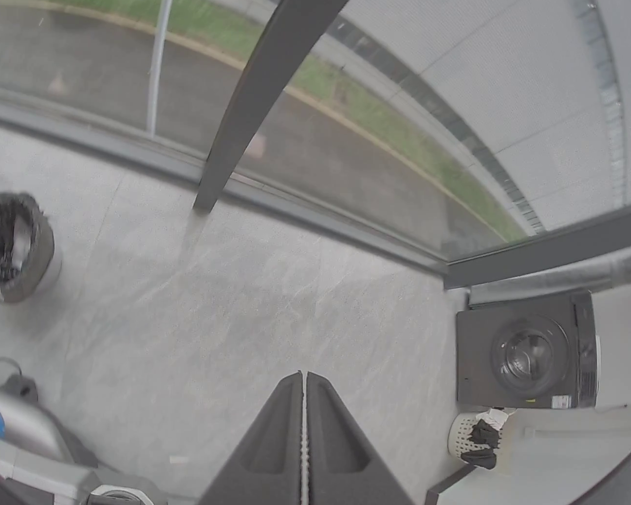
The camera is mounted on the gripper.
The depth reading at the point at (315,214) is 96.9 cm.
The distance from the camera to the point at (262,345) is 80.8 cm.
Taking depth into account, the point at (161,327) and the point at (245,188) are 52.4 cm apart.
